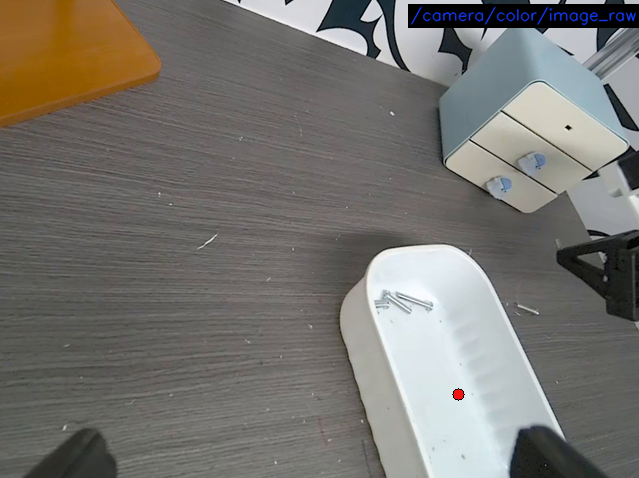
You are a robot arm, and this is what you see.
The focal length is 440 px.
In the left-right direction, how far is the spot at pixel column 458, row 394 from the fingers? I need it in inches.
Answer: Right 6.0 inches.
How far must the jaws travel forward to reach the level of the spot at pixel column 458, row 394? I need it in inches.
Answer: 9.4 inches.
